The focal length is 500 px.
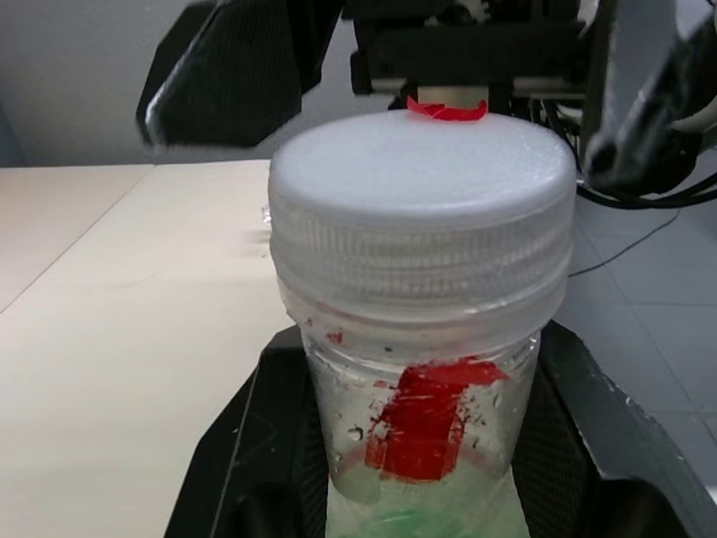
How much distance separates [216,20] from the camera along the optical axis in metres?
0.078

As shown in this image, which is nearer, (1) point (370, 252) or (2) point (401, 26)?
(1) point (370, 252)

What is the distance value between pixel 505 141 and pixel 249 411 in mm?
47

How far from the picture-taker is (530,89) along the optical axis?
0.111 m

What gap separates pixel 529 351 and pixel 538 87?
0.230ft

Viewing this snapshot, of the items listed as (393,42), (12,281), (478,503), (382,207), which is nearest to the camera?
(382,207)

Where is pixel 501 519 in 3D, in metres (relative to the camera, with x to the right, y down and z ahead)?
(0.023, 0.040, 0.078)

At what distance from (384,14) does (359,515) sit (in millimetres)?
99

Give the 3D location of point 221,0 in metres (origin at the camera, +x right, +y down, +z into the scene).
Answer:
(-0.021, -0.042, 0.079)

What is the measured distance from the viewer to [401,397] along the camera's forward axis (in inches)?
2.38

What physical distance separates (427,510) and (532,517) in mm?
15

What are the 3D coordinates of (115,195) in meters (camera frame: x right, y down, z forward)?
(-0.274, -0.083, 0.566)

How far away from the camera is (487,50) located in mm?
109

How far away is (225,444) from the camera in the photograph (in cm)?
6.0

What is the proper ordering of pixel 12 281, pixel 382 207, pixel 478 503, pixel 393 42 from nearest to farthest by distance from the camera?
pixel 382 207 → pixel 478 503 → pixel 393 42 → pixel 12 281

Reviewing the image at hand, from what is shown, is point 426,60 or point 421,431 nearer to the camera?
point 421,431

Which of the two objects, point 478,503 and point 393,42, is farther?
point 393,42

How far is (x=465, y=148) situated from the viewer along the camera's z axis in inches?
2.49

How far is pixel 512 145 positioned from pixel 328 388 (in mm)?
39

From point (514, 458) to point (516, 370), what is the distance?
21 millimetres

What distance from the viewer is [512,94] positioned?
0.374 feet

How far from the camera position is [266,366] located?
70 mm

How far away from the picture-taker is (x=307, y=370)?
0.228 feet
